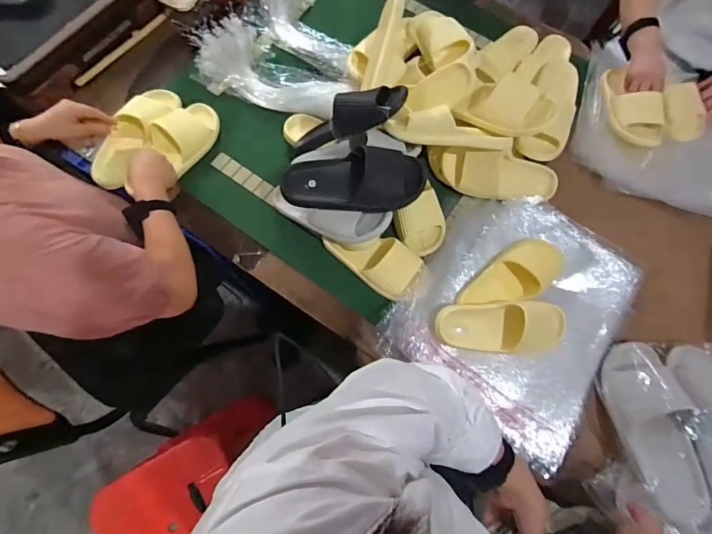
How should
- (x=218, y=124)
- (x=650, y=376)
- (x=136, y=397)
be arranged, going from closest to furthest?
(x=650, y=376) → (x=218, y=124) → (x=136, y=397)

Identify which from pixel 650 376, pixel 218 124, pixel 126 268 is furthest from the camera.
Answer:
pixel 218 124

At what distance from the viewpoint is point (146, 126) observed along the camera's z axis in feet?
2.630

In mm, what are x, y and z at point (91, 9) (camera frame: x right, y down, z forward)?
(-570, -556, 839)

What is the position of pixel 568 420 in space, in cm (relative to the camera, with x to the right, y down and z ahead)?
(39.1, 28.3, 69.9)

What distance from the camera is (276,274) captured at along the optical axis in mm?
783

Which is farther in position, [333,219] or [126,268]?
[333,219]

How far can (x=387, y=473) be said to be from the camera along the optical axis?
23.6 centimetres

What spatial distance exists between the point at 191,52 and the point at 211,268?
0.517m

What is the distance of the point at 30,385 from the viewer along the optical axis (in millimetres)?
1167

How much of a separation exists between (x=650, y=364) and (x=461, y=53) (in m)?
0.705

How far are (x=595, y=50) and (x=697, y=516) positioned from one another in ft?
3.176

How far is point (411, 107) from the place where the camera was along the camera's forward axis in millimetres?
803

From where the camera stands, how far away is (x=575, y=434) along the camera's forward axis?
2.297 ft

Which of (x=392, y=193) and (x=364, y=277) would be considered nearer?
(x=392, y=193)

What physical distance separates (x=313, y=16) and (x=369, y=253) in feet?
2.122

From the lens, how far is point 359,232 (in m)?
0.744

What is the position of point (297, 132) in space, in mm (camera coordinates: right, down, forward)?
(-130, -302, 862)

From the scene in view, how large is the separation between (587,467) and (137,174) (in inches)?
38.46

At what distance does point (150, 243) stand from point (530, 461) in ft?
2.571

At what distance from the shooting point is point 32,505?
3.855ft

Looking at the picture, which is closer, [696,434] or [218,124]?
[696,434]

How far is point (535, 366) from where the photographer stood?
71.2cm
